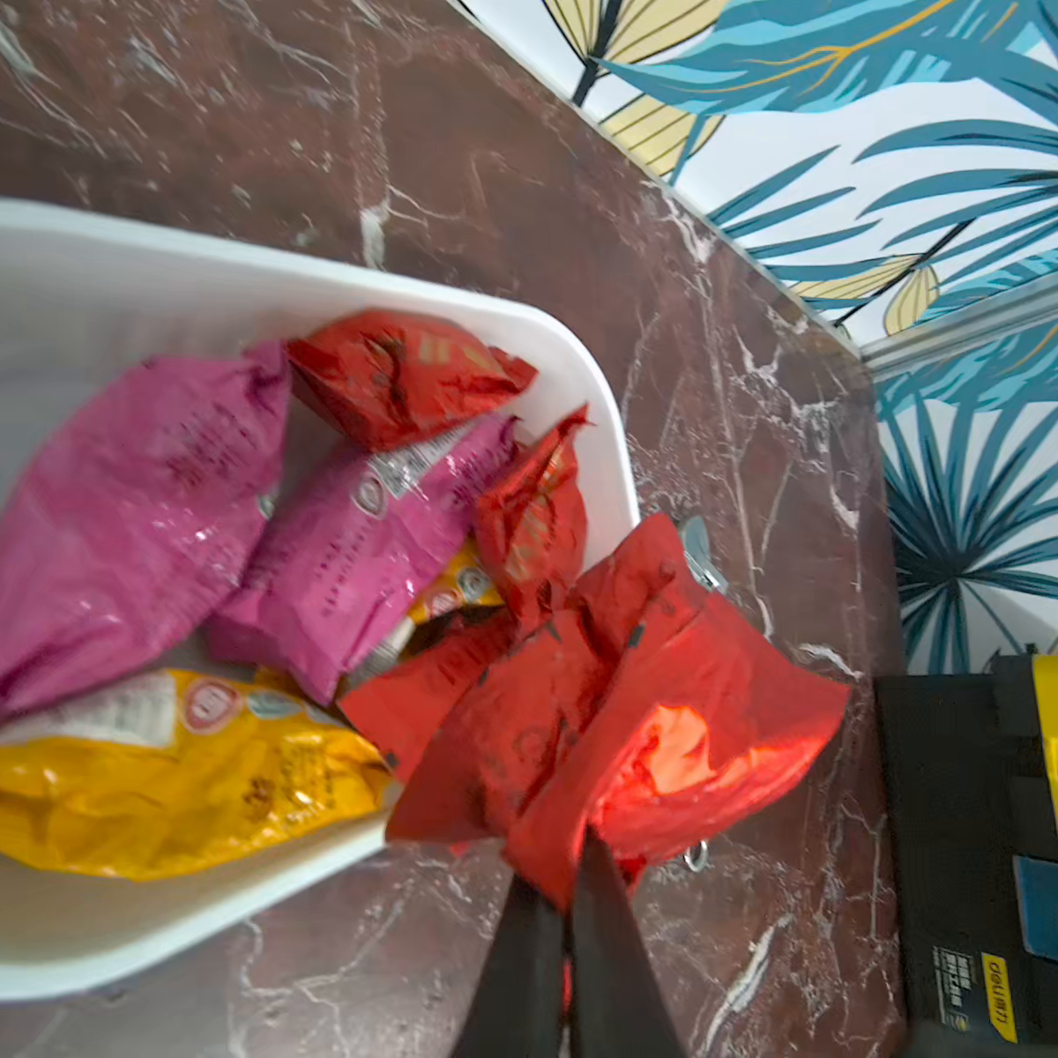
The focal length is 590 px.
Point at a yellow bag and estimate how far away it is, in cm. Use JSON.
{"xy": [172, 773], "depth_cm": 15.2}
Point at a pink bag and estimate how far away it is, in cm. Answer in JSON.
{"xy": [131, 523], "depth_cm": 16.0}
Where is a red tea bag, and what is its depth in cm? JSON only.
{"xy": [401, 376], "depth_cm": 20.0}
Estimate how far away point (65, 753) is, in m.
0.134
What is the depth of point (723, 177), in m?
0.503
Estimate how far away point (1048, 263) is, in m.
0.626
